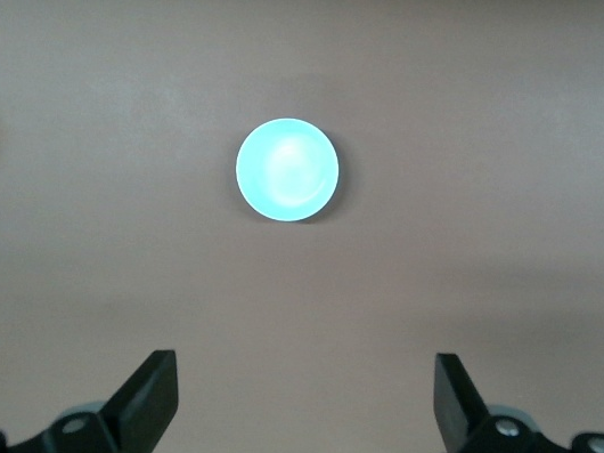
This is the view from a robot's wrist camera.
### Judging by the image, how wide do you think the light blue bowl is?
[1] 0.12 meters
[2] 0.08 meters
1

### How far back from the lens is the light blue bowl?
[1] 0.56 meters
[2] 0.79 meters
1

